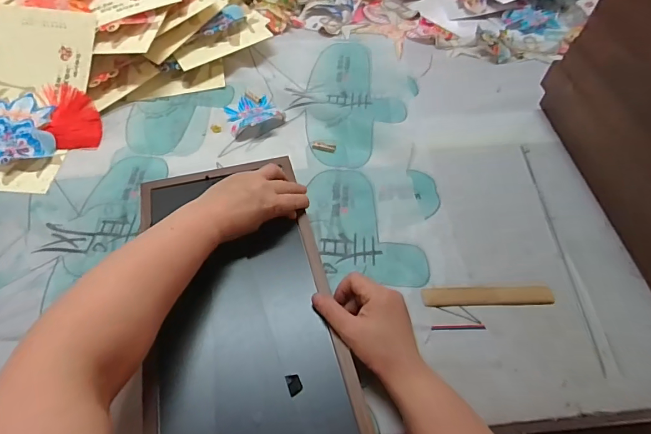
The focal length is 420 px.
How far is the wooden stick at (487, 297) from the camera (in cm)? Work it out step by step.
Edges: (421, 297), (553, 295)
Actual size ≈ 14.9 cm
Apparent size = sqrt((553 - 421)^2 + (297 - 295)^2) = 132 px
Depth = focal length * actual size / apparent size = 420 * 14.9 / 132 = 47.4 cm
